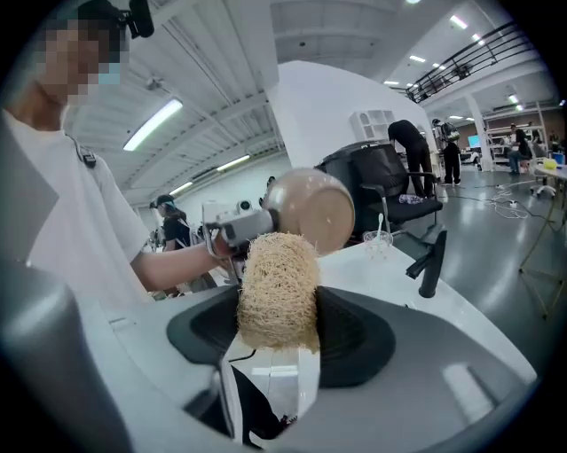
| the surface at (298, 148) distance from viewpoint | 168 centimeters |
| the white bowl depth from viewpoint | Not visible |
